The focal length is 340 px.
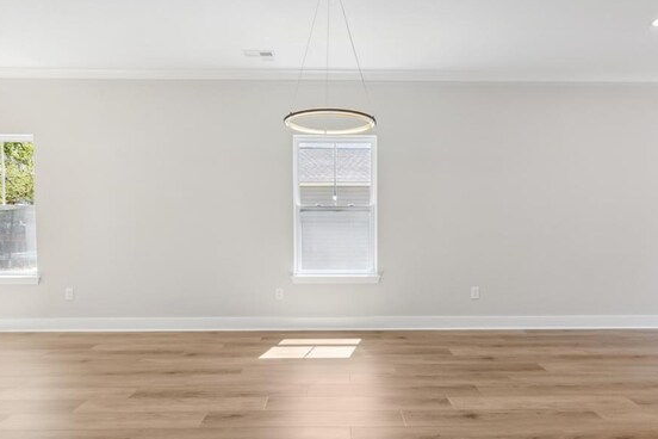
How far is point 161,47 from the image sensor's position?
3.20 meters

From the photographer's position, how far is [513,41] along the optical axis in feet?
9.94

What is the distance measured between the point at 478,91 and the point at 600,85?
4.43 ft

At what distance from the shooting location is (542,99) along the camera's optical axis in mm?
3784

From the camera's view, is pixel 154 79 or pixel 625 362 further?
pixel 154 79

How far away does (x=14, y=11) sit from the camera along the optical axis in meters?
2.67

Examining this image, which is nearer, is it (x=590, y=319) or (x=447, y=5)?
(x=447, y=5)

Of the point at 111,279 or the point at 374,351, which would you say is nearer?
the point at 374,351

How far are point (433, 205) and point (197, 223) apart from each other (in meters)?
2.61

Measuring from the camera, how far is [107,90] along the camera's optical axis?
3786 millimetres

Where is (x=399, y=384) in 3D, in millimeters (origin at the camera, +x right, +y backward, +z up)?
(521, -2491, -1211)

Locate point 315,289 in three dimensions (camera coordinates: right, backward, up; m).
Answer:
(-0.15, -3.82, -0.78)

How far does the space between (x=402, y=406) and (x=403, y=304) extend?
1.66 m

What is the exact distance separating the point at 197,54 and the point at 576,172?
13.7ft

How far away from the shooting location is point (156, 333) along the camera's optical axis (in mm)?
3699

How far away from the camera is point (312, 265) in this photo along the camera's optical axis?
388cm

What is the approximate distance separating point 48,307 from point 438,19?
4765 mm

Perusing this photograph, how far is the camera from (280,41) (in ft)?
10.1

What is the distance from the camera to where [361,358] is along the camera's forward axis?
2983 millimetres

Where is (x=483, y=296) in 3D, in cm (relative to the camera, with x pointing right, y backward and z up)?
(173, -379, -86)

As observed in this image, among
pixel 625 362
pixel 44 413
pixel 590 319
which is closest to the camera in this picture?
pixel 44 413

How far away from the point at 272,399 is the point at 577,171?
388 cm

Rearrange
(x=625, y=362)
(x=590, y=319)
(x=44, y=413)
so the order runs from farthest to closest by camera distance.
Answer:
1. (x=590, y=319)
2. (x=625, y=362)
3. (x=44, y=413)
